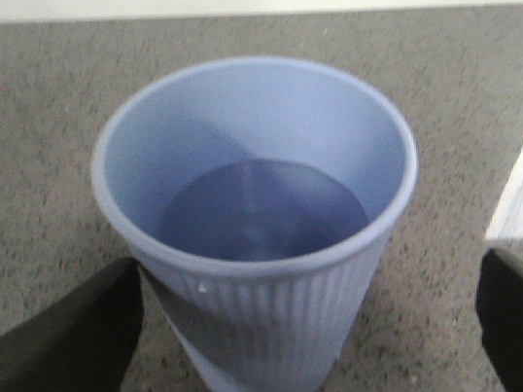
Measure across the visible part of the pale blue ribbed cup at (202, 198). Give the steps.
Real size ≈ 7.8 cm
Opposite edges: (95, 149), (371, 275)
Size in the image = √((371 - 95)² + (275 - 149)²) = 303 px
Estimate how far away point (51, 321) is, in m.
0.088
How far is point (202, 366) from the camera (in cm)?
15.2
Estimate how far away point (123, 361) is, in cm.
10.4
